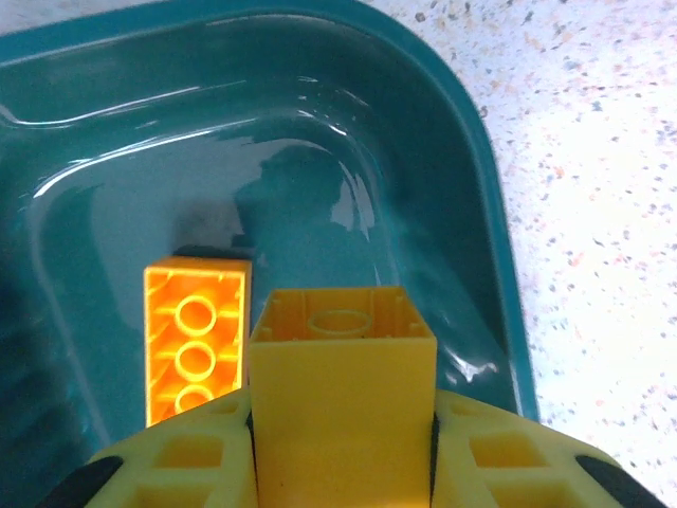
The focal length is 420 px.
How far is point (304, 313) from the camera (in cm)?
9.6
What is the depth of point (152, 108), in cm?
13.5
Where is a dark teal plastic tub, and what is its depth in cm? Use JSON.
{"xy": [292, 137], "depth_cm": 14.8}
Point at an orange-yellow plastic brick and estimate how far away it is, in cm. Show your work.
Pixel: (342, 359)
Opposite edges: (251, 397), (433, 397)
Size in pixels = 433 - 251 = 182 px
Real size ≈ 3.1 cm
Distance from the camera = focal length × real size / size in pixels = 420 × 3.1 / 182 = 7.2 cm
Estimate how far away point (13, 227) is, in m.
0.141
